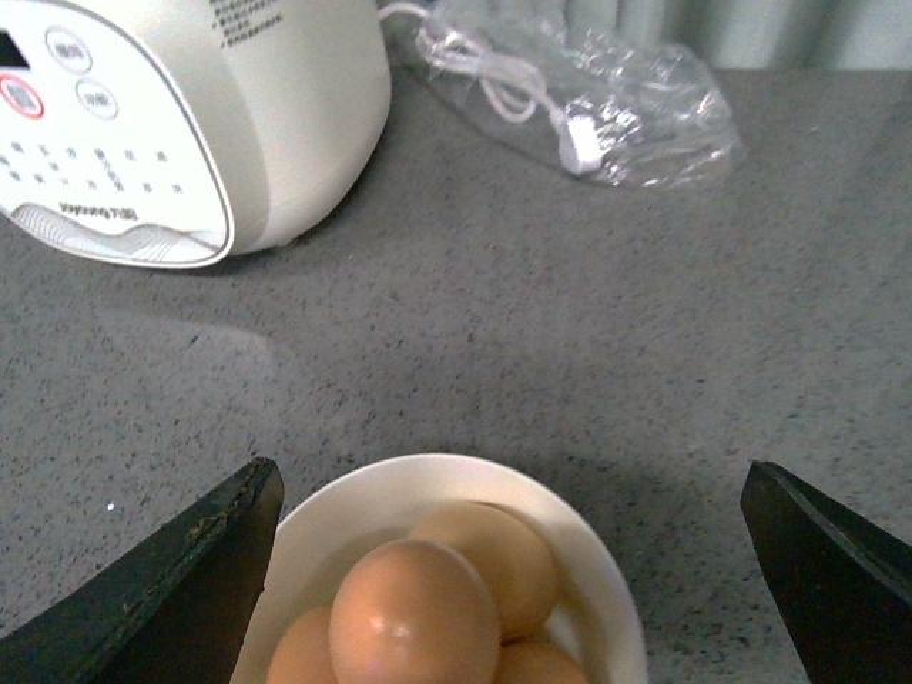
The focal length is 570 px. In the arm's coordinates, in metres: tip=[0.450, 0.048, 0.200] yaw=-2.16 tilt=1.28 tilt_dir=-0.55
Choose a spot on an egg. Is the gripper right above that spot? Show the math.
Egg: at (413, 620)
Where the gripper would land: (515, 625)
Offset right in the picture ≈ -0.022 m
Offset up in the picture ≈ -0.012 m
Picture right, in the arm's axes = (cos(yaw), sin(yaw)) = (cos(-2.16), sin(-2.16)) = (-0.556, -0.831)
Picture up, in the arm's axes = (-sin(yaw), cos(yaw)) = (0.831, -0.556)
Move = offset right × picture right + offset up × picture up = -0.022 × (-0.556, -0.831) + (-0.012) × (0.831, -0.556) = (0.002, 0.025) m
Goal = tip + move = (0.450, 0.048) + (0.002, 0.025) = (0.452, 0.073) m
Distance to move = √(0.002² + 0.025²) = 0.025 m
Lined up (within 0.02 m)? 0.025 ≥ 0.02, so no
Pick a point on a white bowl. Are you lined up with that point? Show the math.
White bowl: at (372, 506)
Where the gripper would land: (515, 625)
Offset right in the picture ≈ -0.046 m
Offset up in the picture ≈ 0.039 m
Picture right, in the arm's axes = (cos(yaw), sin(yaw)) = (cos(-2.16), sin(-2.16)) = (-0.556, -0.831)
Picture up, in the arm's axes = (-sin(yaw), cos(yaw)) = (0.831, -0.556)
Move = offset right × picture right + offset up × picture up = -0.046 × (-0.556, -0.831) + 0.039 × (0.831, -0.556) = (0.058, 0.017) m
Goal = tip + move = (0.450, 0.048) + (0.058, 0.017) = (0.508, 0.065) m
Distance to move = √(0.058² + 0.017²) = 0.060 m
Lined up (within 0.02 m)? 0.060 ≥ 0.02, so no
